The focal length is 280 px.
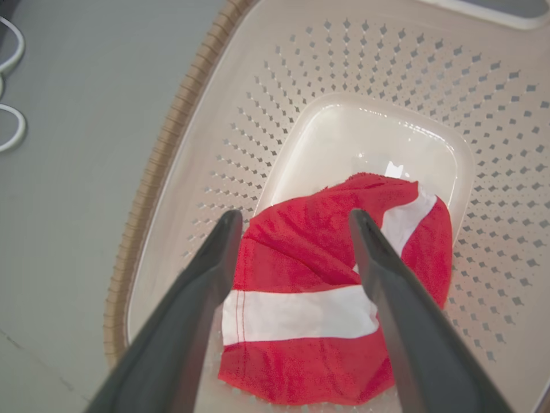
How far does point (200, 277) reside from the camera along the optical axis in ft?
0.262

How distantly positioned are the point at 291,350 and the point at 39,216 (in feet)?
1.241

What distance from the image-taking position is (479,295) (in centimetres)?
17.2

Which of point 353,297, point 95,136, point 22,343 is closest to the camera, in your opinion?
point 353,297

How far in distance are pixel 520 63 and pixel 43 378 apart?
0.598 metres

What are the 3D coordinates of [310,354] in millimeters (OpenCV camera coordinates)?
(26, 107, 202)

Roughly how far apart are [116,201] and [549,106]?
1.364 ft

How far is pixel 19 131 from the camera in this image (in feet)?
1.295

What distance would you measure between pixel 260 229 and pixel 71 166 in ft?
0.944

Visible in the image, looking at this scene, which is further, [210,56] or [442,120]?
[442,120]

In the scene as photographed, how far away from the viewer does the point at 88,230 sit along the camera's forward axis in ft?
1.210

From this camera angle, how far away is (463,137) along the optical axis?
217 millimetres

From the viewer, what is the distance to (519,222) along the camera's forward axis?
0.156m

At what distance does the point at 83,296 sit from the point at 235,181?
273 millimetres

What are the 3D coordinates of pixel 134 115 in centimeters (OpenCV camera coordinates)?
(-16.8, -11.1, 35.0)

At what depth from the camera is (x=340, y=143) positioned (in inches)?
10.76

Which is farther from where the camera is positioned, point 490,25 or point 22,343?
point 22,343

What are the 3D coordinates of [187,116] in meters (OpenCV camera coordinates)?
(-0.053, -0.056, 0.177)

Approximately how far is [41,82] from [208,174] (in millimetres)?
346

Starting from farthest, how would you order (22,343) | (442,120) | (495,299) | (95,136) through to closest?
(22,343), (95,136), (442,120), (495,299)

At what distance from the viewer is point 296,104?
256 millimetres

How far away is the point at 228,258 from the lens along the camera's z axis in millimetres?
90

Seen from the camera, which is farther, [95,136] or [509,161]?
[95,136]
